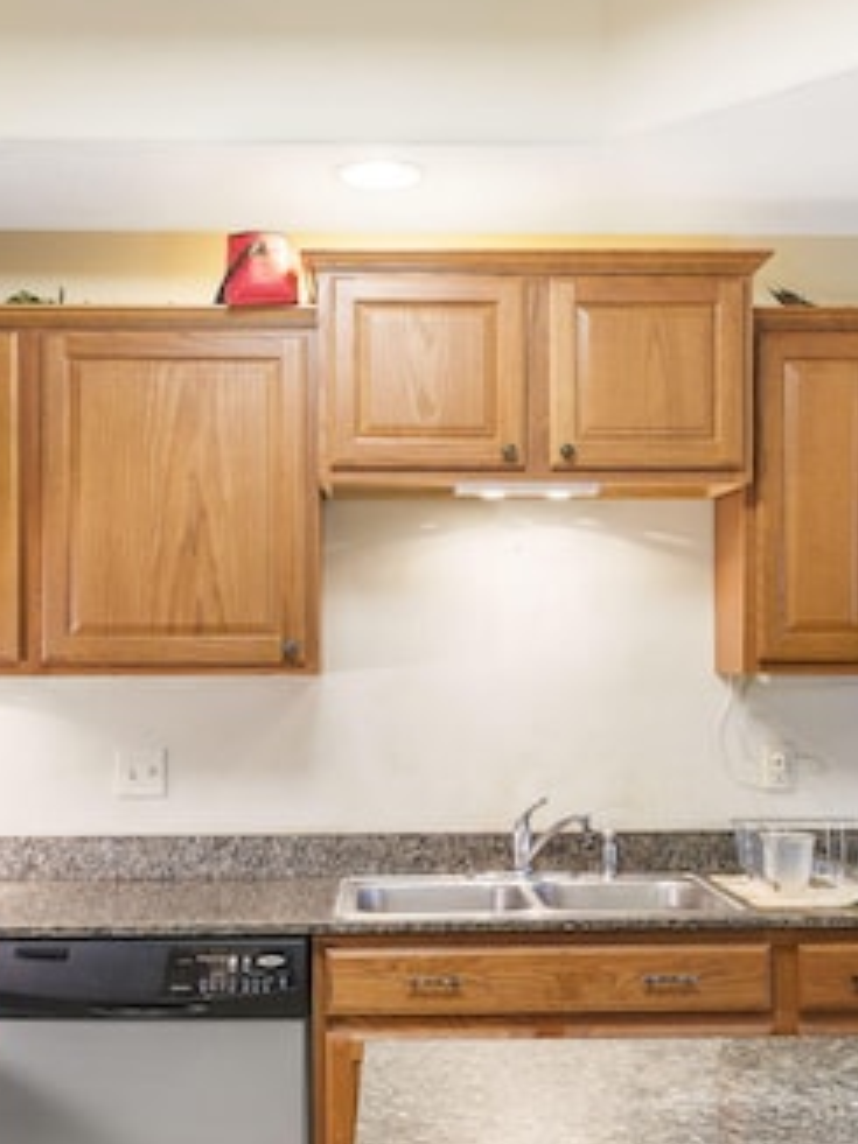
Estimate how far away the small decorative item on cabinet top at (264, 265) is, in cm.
289.8
